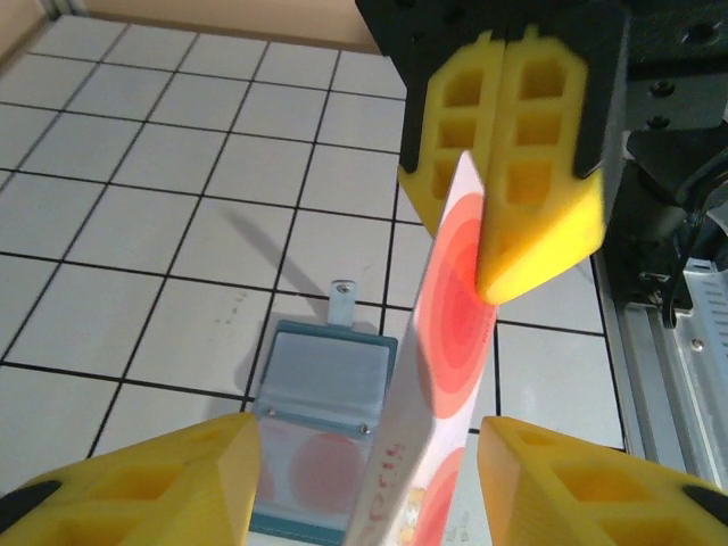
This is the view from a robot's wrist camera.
[request] From where this photo was taken, how far away is the surface at (423,188)? (in meters)
[reply] 0.121 m
[request] How far away from the viewer does the card at (455,307) sit? (in meters)
[reply] 0.102 m
[request] Please determine how far apart the surface at (287,195) and the surface at (423,188) are. (in meters)
[reply] 0.366 m
[request] distance camera the surface at (250,354)
(in meters)
[reply] 0.373 m
[request] For my depth test, please say which of the surface at (480,69) and the surface at (336,220) is the farther object.
[reply] The surface at (336,220)
[request] Depth to the surface at (412,93), please. (in meters)
[reply] 0.124 m
[request] Estimate how far the surface at (336,220) lies from the card at (455,307) in the physical scene. (in meters)
[reply] 0.361 m
